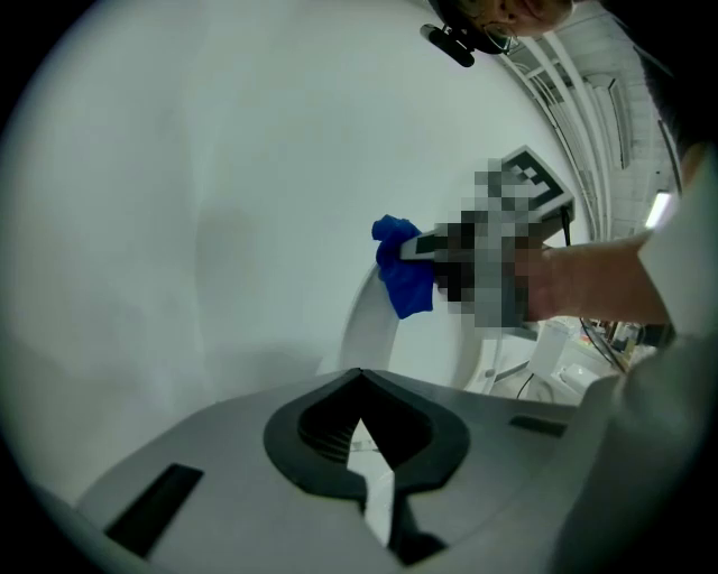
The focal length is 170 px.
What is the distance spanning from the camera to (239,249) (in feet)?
1.270

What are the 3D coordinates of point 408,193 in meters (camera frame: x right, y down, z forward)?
(0.155, -0.297, 0.486)

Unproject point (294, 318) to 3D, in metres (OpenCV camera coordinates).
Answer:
(-0.178, 0.088, 0.438)

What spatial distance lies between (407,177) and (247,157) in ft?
1.552

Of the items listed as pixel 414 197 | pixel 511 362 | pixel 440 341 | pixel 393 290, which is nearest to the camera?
pixel 393 290

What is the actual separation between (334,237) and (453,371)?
43.2 cm

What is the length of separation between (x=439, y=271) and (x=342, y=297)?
31.2 cm

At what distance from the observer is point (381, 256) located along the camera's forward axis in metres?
0.223

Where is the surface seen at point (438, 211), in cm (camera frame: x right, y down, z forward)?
(26.7, -25.9, 52.2)

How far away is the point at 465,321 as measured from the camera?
308mm

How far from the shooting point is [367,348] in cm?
24.1

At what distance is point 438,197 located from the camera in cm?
51.6

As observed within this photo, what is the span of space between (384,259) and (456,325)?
0.688ft

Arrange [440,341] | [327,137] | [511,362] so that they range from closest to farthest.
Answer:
[440,341]
[327,137]
[511,362]

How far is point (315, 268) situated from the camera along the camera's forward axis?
0.440m

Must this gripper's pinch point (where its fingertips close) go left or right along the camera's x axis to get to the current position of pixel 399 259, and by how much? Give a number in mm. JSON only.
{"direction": "right", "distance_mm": 43}

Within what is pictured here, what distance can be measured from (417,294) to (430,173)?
0.524 metres

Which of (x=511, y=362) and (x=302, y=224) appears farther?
(x=511, y=362)

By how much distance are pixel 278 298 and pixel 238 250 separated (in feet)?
0.556

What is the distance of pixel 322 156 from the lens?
0.394 meters

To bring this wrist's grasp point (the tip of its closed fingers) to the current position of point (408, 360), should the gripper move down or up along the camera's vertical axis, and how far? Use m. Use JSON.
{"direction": "down", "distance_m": 0.076}

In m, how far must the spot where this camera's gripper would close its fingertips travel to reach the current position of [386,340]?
0.147

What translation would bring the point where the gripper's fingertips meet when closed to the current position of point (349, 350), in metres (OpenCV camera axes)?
(-0.023, 0.038, 0.122)

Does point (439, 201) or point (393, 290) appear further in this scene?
point (439, 201)

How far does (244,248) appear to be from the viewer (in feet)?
1.278

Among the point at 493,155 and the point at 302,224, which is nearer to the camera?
the point at 302,224

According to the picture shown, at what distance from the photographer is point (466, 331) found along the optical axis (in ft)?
1.013
